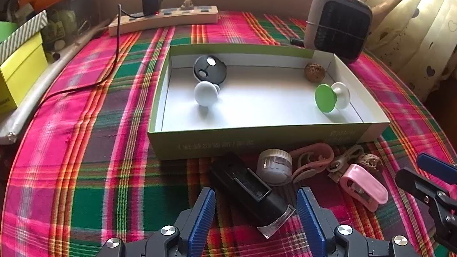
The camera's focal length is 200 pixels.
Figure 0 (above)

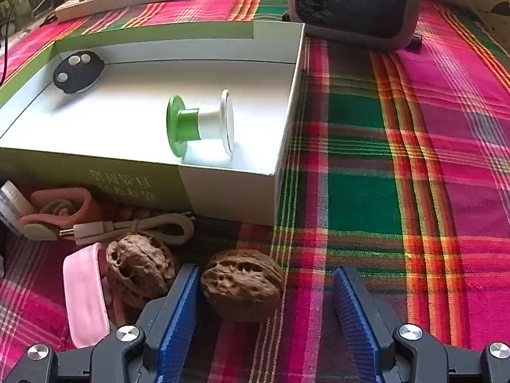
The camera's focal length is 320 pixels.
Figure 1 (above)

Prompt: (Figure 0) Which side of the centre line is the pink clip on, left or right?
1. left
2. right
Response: 2.

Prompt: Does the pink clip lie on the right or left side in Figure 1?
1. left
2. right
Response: 1.

